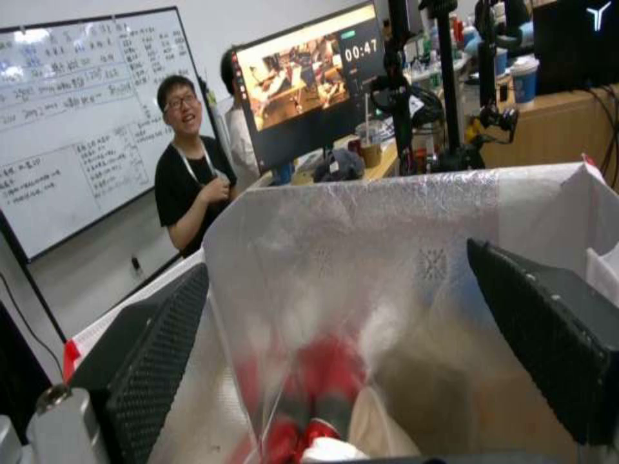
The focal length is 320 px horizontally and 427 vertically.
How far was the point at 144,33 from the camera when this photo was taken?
7.670 ft

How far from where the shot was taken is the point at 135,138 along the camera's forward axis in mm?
2299

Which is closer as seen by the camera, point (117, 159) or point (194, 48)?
point (117, 159)

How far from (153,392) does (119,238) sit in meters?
2.679

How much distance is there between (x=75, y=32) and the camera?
1999 millimetres

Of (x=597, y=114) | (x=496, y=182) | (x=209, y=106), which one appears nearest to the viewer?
(x=496, y=182)

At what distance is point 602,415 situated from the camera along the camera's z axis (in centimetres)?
6.6

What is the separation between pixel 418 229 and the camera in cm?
23.6

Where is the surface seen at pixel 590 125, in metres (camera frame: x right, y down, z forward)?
(0.943, -0.274, 1.043)

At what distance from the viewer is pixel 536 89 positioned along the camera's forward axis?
1188 mm

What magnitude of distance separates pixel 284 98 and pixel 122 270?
6.028 feet

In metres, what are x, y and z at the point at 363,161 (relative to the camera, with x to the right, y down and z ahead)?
(0.227, -0.226, 1.288)

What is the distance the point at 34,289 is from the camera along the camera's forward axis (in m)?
1.880

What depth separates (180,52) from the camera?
101.37 inches

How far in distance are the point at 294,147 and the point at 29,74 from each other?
5.514ft

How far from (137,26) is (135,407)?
279.7 cm

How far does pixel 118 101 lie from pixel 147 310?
2.569 meters

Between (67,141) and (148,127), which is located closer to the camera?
(67,141)

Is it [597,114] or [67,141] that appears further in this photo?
[67,141]

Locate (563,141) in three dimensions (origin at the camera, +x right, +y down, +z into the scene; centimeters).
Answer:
(89.1, -24.6, 108.8)

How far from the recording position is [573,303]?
0.075 metres

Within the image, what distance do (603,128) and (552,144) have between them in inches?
5.32

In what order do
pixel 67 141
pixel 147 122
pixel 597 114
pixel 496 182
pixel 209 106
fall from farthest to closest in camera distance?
pixel 209 106 > pixel 147 122 > pixel 67 141 > pixel 597 114 > pixel 496 182
